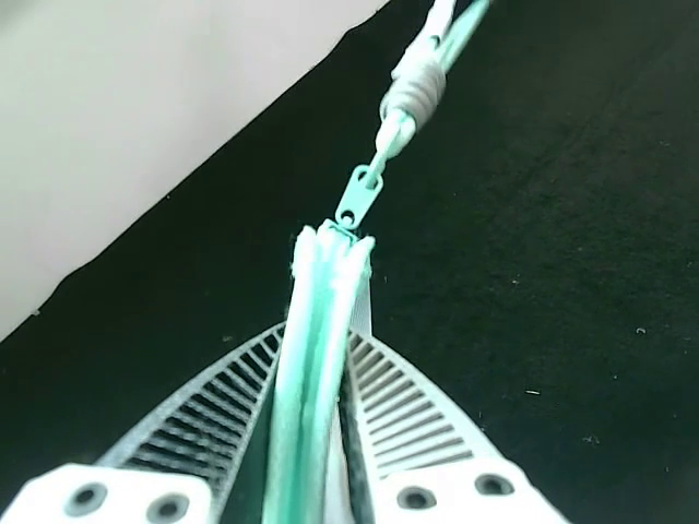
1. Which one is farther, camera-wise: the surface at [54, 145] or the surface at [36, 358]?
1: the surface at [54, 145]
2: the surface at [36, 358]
2: the surface at [36, 358]
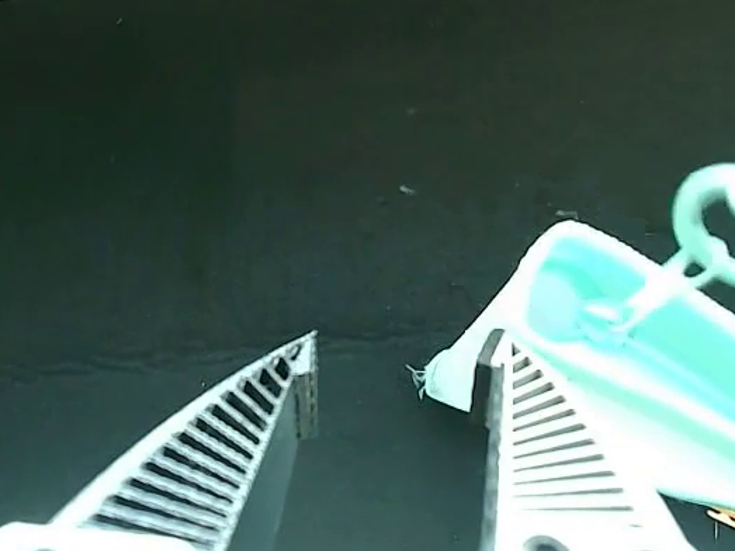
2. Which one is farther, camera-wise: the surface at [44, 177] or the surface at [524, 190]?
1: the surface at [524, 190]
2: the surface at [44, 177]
2: the surface at [44, 177]
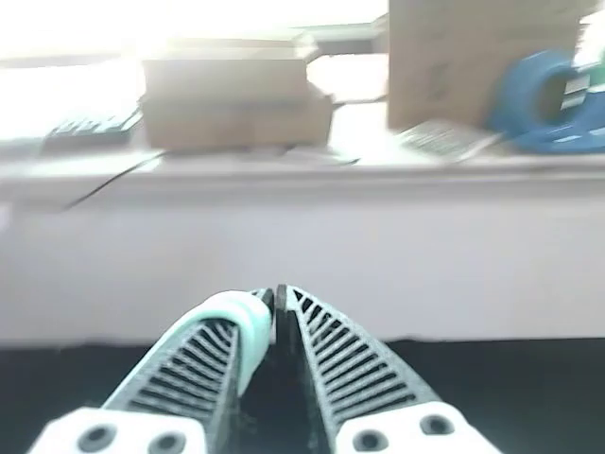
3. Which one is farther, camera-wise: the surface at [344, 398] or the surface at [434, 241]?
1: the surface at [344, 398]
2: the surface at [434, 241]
2: the surface at [434, 241]
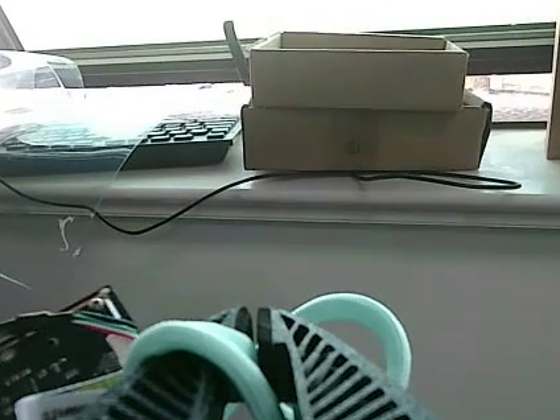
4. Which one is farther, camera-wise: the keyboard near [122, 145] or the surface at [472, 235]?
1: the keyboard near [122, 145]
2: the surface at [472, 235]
1: the keyboard near [122, 145]
